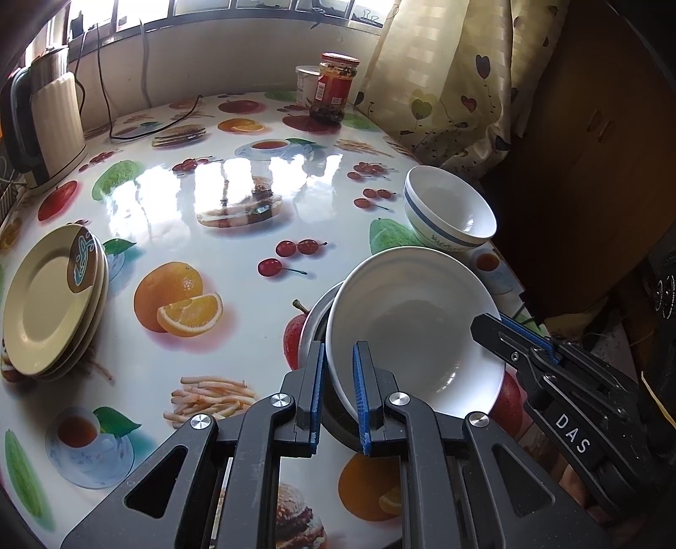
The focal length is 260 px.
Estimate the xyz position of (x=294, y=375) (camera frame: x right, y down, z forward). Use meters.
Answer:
(-0.016, 0.036, 0.096)

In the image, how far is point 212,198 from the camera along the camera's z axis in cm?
24.6

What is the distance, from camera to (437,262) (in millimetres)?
152

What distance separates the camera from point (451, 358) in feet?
0.510

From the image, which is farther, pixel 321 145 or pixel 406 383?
pixel 321 145

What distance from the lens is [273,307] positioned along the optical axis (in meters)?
0.197

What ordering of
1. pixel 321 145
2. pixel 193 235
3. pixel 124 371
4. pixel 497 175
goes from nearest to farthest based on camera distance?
pixel 124 371 → pixel 193 235 → pixel 321 145 → pixel 497 175

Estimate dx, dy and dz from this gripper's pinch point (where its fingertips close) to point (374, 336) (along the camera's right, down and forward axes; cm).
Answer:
(2.3, -0.3, 2.0)

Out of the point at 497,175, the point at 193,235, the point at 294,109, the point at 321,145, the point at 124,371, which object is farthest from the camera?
the point at 497,175

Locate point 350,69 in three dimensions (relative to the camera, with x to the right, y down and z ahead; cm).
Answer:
(2.4, -35.7, 32.2)

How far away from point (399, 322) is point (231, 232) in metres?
0.171

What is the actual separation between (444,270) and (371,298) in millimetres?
52

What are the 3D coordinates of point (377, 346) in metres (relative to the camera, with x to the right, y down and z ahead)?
(0.025, 0.038, 0.151)

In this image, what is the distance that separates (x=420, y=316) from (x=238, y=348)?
0.419 ft

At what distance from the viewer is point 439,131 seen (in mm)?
513

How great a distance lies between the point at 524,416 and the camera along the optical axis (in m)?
0.184

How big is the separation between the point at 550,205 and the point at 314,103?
854mm

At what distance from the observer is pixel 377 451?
0.218 feet

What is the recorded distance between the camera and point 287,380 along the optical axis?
0.093 m

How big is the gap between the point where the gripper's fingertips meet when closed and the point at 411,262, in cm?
6.9

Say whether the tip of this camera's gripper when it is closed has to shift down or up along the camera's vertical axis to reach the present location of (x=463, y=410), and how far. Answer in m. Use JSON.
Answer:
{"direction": "down", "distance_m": 0.042}

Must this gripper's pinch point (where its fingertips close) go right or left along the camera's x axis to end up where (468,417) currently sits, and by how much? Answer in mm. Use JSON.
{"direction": "right", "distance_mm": 42}

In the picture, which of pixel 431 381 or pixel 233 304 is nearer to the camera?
pixel 431 381

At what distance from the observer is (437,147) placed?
54.1 cm

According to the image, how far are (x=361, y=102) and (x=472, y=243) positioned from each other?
0.509 metres

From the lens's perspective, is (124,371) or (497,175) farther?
(497,175)

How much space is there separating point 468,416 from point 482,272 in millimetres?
257
